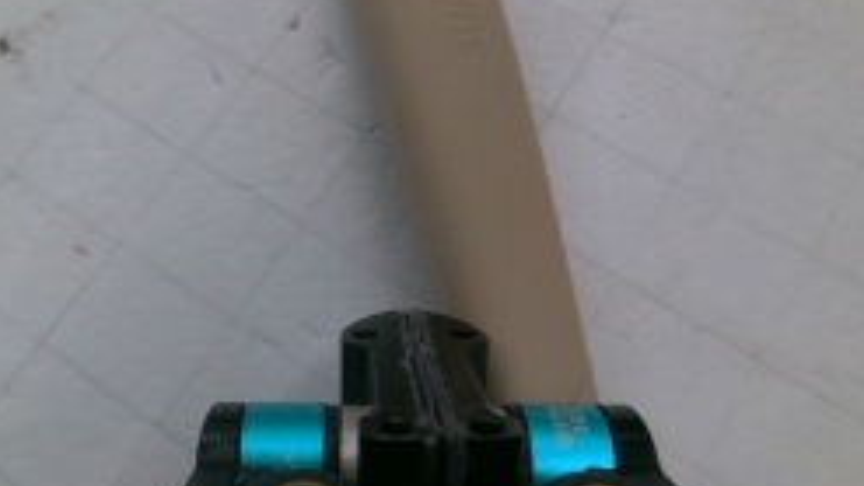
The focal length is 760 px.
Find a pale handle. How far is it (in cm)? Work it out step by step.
Location: (438, 40)
Edges: (411, 179), (535, 143)
Size in pixels = √((535 - 411)² + (179 - 143)²) = 129 px
Actual size ≈ 1.7 cm
Depth = focal length × actual size / size in pixels = 760 × 1.7 / 129 = 10.0 cm
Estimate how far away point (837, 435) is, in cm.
11.1
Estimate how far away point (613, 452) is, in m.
0.077
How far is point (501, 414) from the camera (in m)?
0.079
